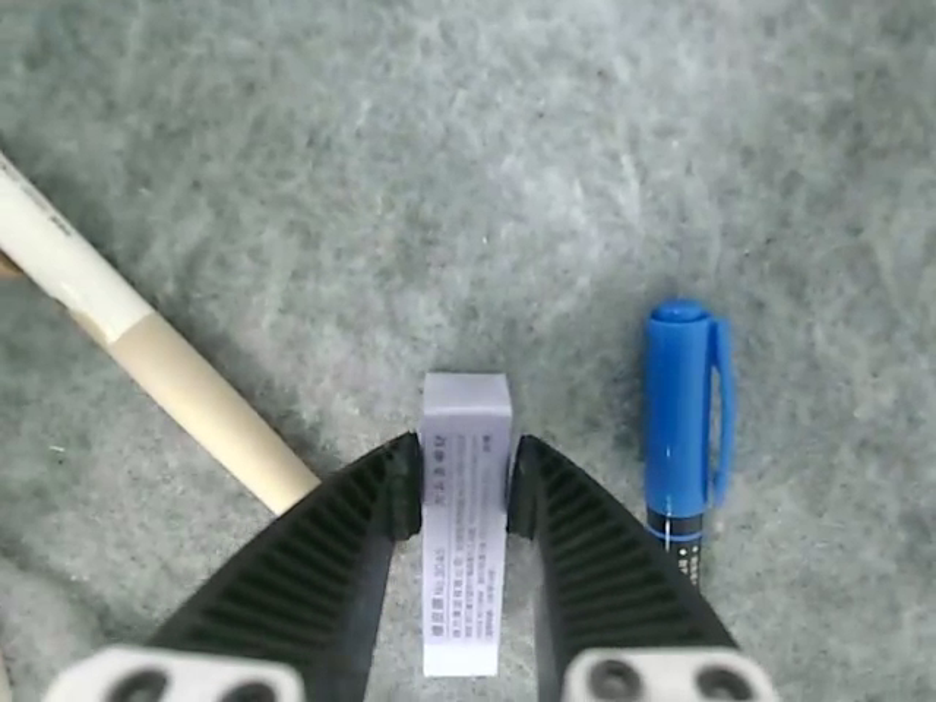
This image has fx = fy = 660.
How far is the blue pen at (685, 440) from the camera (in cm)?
12.6
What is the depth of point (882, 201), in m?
0.123
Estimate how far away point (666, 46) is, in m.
0.115
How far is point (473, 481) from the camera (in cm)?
11.9
